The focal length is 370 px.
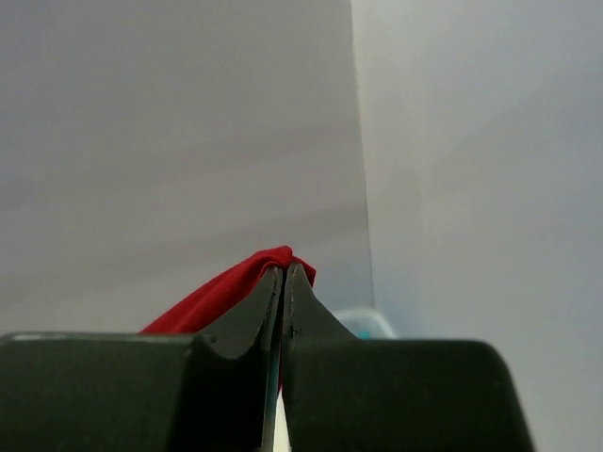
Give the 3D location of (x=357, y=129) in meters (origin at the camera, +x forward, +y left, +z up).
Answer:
(0.740, -0.112, 0.205)

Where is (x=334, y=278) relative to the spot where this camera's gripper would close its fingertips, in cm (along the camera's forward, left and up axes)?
(70.6, -8.3, -9.1)

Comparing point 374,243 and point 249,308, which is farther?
point 374,243

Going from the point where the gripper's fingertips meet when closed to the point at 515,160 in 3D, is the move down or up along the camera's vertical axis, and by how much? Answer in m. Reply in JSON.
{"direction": "up", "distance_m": 0.086}

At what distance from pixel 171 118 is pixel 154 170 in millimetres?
102

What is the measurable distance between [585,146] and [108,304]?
0.81 m

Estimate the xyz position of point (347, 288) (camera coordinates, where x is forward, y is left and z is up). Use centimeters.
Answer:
(87.4, -10.7, -13.5)

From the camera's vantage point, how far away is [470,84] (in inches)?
15.56

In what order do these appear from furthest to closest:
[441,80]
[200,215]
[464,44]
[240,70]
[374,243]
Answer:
[374,243] > [200,215] > [240,70] > [441,80] > [464,44]

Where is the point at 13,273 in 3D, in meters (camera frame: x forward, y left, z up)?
(0.695, 0.549, -0.080)

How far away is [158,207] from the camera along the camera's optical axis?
2.330 feet

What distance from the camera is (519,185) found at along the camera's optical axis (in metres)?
0.36

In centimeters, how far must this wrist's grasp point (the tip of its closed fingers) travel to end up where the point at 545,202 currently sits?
29.4

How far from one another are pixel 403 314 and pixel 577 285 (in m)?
0.43

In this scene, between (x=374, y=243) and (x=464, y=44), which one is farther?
(x=374, y=243)

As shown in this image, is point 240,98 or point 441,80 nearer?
point 441,80

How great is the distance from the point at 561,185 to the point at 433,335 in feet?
1.21

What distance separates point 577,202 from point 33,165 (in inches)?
30.64

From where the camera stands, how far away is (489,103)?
37.4cm

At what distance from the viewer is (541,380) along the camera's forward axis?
1.259ft

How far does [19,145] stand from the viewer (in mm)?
621

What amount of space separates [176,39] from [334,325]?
0.67 m

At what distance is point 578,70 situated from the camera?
10.79 inches

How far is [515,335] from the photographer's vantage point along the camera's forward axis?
1.341ft

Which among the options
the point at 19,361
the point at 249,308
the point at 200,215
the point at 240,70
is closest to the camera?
the point at 19,361

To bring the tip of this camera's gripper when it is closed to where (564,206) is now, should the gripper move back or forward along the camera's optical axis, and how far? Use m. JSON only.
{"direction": "forward", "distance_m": 0.162}

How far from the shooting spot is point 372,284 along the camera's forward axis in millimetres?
882
